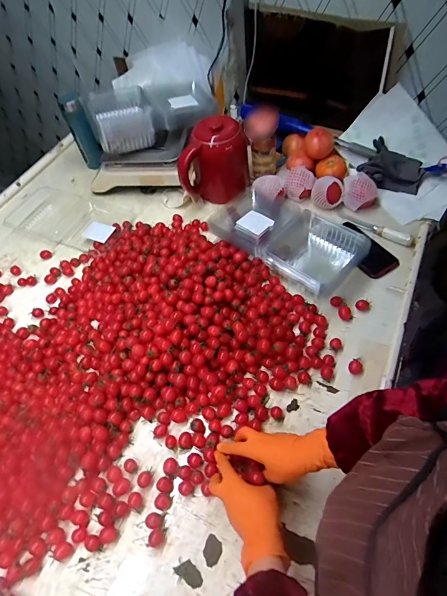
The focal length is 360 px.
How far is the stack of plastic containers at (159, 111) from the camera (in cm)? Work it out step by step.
Edges: (93, 126), (215, 99)
Physical size ≈ 36.5 cm
Size in the image = sqrt((215 - 93)^2 + (126 - 99)^2) = 125 px
Distance from the camera = focal length * physical size / size in the image = 360 * 36.5 / 125 = 105.1 cm
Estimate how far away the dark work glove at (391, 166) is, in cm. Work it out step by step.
Edges: (365, 162), (416, 194)
Physical size ≈ 16.1 cm
Size in the image = sqrt((416 - 365)^2 + (194 - 162)^2) = 60 px
Distance from the camera = focal length * physical size / size in the image = 360 * 16.1 / 60 = 96.6 cm
